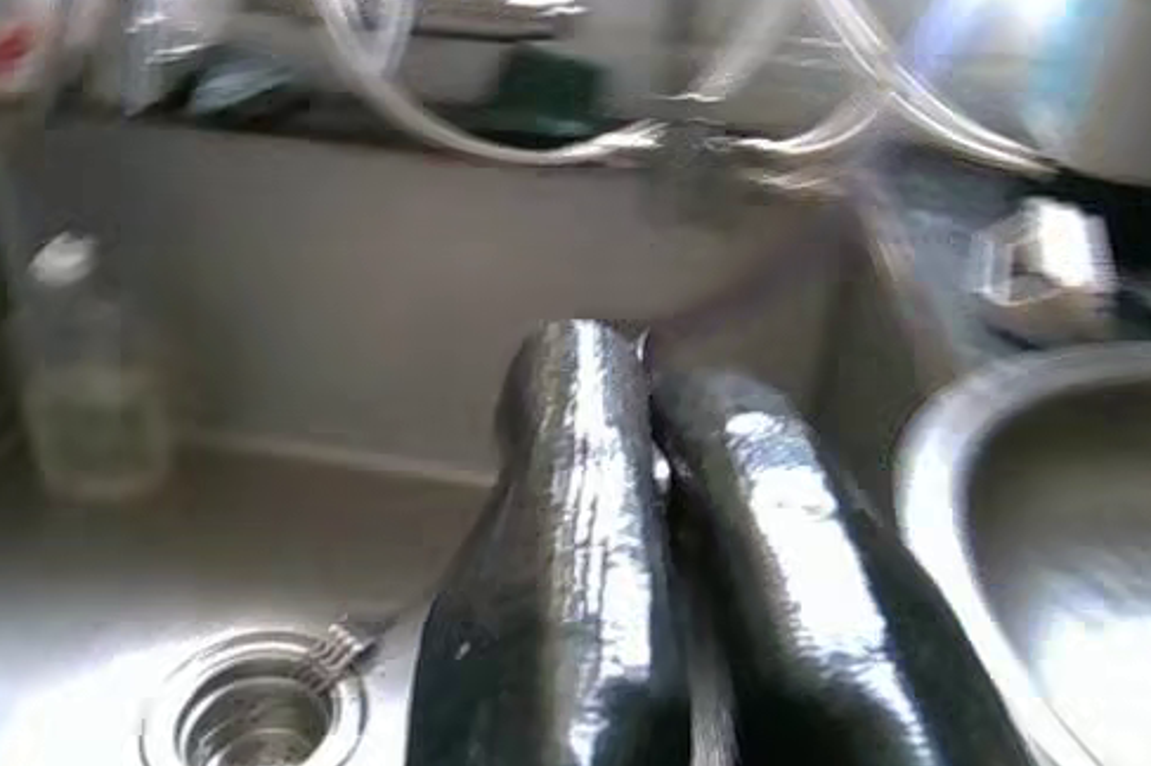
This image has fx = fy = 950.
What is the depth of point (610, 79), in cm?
54.0
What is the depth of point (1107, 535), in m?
0.199
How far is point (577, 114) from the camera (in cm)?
51.8
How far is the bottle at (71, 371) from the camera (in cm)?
55.5
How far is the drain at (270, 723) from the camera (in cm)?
46.4
